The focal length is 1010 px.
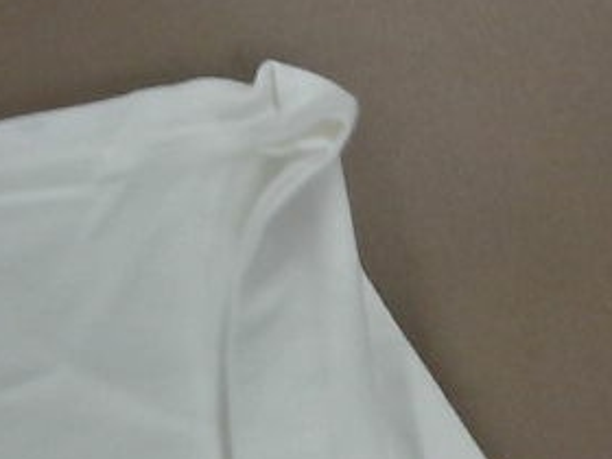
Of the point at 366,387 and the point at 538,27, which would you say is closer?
the point at 366,387

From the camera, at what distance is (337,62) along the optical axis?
0.25 metres

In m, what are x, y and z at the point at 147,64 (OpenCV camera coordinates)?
(-0.038, -0.040, 0.245)

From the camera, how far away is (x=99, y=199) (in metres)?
0.22

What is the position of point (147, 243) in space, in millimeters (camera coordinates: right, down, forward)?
(-34, 3, 223)

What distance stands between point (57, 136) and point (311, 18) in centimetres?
6.8

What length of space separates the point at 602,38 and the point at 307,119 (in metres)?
0.08

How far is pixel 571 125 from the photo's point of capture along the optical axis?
24.6 cm

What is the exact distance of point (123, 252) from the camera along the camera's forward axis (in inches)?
8.77

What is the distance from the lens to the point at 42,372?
0.22 metres

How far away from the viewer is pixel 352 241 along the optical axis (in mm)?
235

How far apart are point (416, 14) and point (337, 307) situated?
76 mm

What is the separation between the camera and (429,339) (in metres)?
0.23

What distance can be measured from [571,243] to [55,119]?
0.12m

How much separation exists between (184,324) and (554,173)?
0.10 meters

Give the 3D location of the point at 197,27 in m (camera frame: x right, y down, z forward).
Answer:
(-0.027, -0.050, 0.247)

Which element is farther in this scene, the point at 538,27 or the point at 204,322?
the point at 538,27

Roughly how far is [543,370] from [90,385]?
0.10 meters

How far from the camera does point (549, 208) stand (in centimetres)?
24.1

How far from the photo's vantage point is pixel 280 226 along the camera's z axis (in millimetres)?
232
